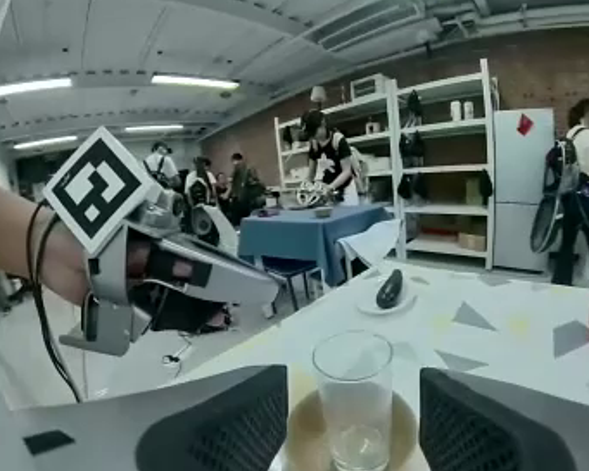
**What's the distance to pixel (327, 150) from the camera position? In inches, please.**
80.1

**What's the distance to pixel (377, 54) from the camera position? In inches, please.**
112.5

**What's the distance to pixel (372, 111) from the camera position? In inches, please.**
118.9

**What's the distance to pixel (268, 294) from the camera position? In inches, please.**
9.0

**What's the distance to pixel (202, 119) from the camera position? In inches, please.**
225.8

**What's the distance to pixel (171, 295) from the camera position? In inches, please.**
8.9

